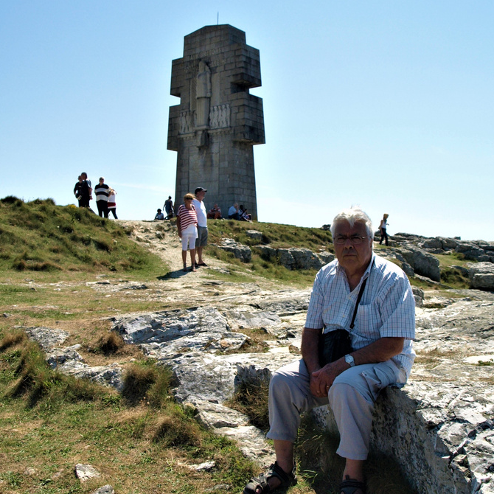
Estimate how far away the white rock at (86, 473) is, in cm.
420.7
